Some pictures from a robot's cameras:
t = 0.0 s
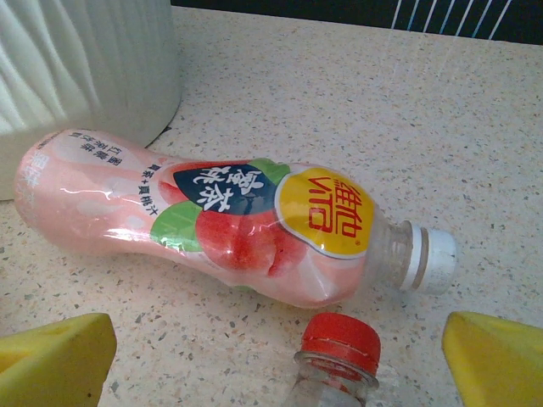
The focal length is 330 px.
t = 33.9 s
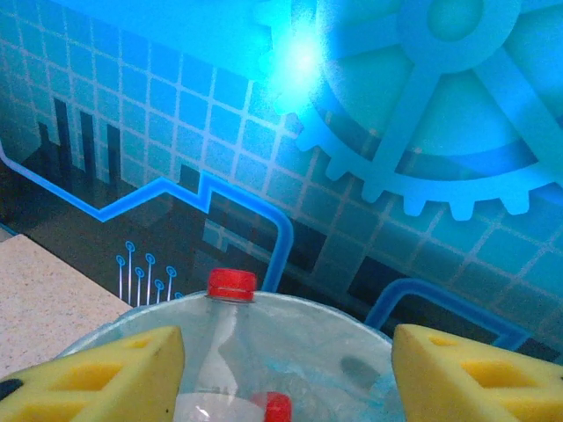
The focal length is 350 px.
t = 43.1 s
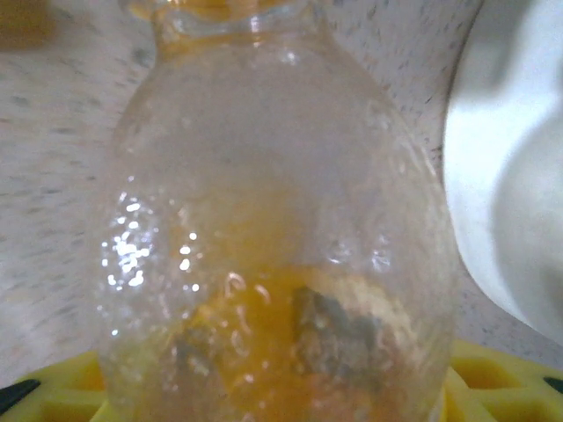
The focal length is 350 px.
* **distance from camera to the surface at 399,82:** 14.0 cm
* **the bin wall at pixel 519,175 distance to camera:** 11.4 cm
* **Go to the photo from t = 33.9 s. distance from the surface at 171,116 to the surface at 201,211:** 10.7 cm
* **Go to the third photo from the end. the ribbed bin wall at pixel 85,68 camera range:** 17.8 cm
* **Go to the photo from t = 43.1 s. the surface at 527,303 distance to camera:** 13.8 cm
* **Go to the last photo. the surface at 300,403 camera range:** 5.4 cm
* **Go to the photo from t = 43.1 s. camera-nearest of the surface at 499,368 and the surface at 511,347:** the surface at 499,368
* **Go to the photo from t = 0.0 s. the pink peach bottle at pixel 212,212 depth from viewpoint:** 13.5 cm
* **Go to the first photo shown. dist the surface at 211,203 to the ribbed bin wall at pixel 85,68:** 11.4 cm
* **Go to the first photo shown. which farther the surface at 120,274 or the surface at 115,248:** the surface at 120,274
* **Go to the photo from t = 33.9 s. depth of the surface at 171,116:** 35.0 cm
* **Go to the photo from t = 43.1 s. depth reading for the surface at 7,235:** 11.3 cm
